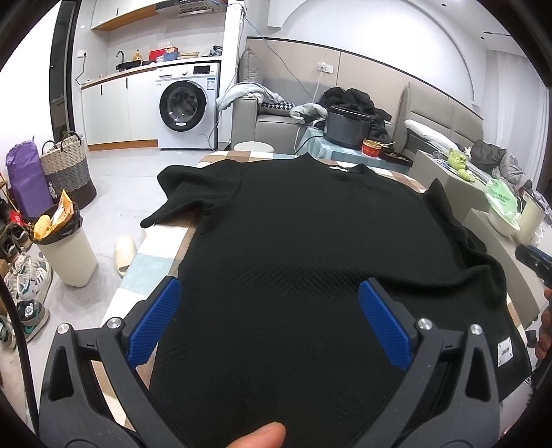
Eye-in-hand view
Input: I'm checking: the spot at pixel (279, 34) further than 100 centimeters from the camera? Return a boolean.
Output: true
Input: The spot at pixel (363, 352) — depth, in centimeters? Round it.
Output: Estimated at 20 centimeters.
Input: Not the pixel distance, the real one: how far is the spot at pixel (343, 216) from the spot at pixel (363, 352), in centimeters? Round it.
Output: 29 centimeters
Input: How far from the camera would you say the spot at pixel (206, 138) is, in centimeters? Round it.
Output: The spot at pixel (206, 138) sits about 213 centimeters away.
